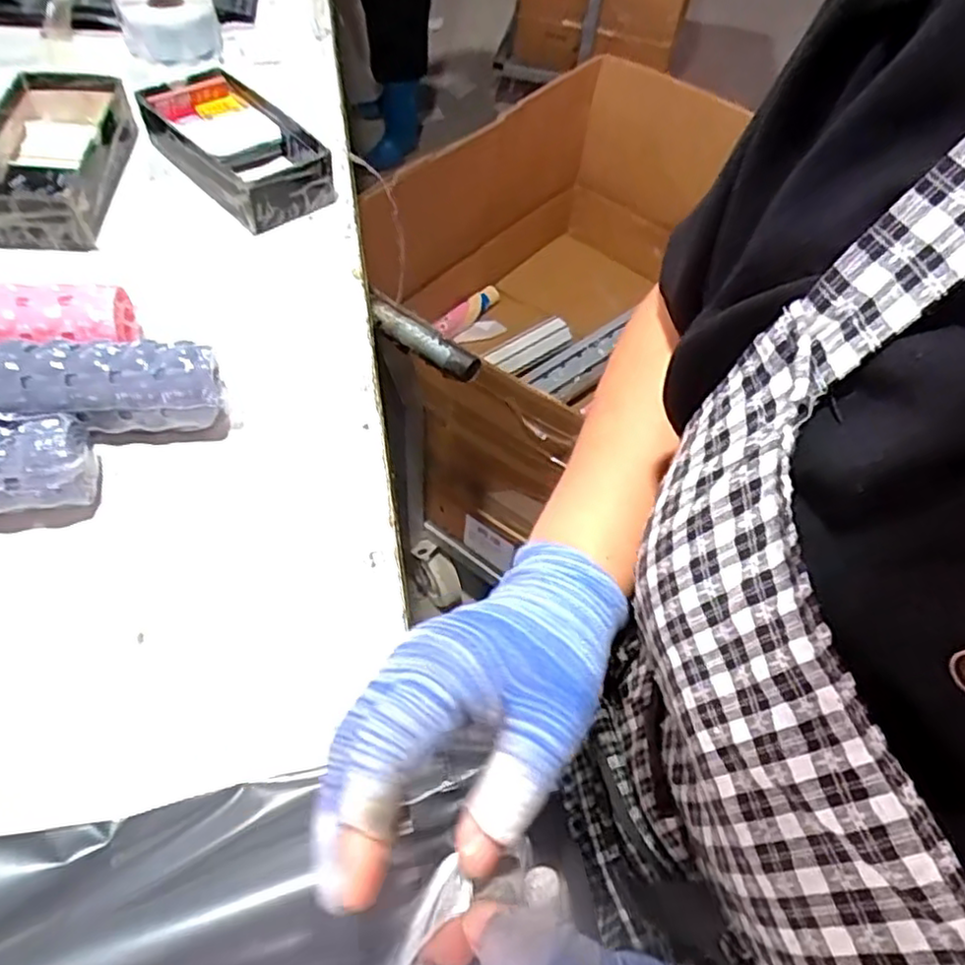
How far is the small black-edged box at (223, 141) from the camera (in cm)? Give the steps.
Opposite edges: (164, 83), (314, 212)
Actual span ≈ 21.1 cm
Span in pixels = sqrt((314 - 164)^2 + (212 - 83)^2) = 198 px
Focal length ≈ 690 px
Distance from the camera = focal length * actual span / span in pixels = 690 * 21.1 / 198 = 73.5 cm
